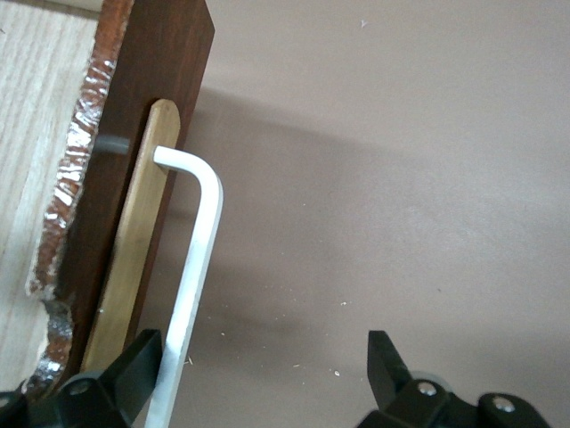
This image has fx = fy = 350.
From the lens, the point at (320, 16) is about 11.8 inches away.
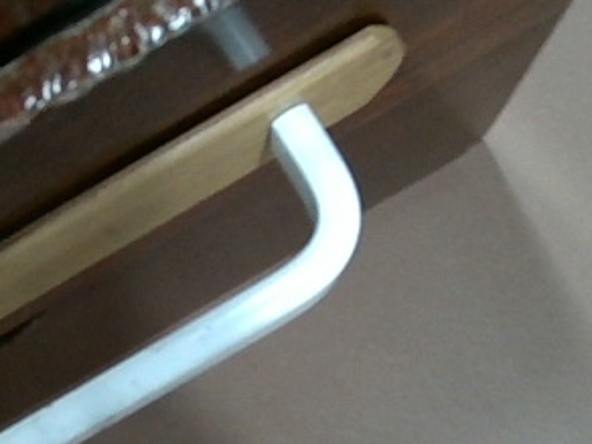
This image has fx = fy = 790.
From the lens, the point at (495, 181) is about 12.1 inches away.
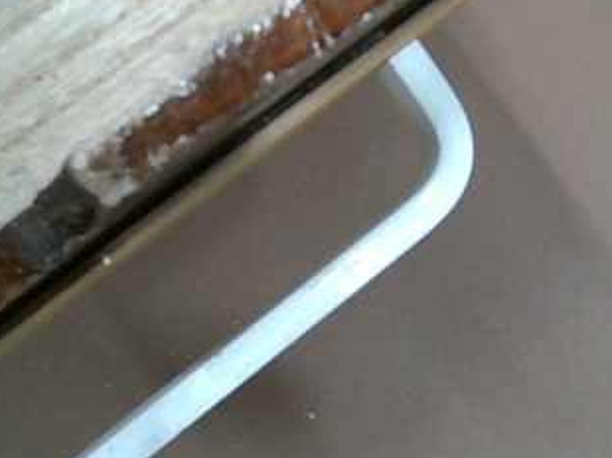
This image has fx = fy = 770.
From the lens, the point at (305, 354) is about 11.2 inches away.
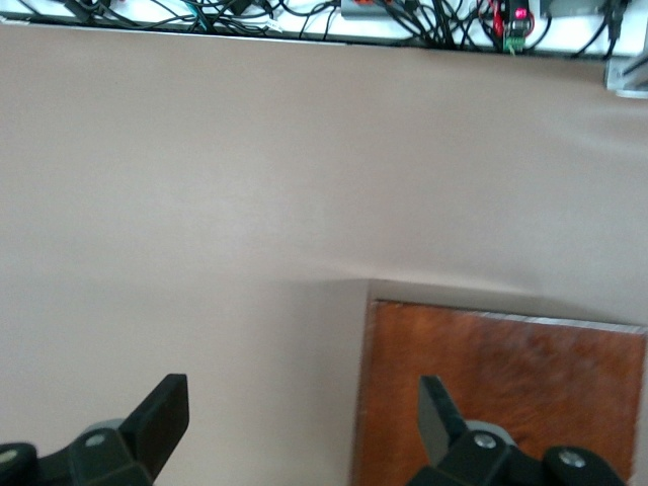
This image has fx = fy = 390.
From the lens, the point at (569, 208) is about 22.4 inches away.
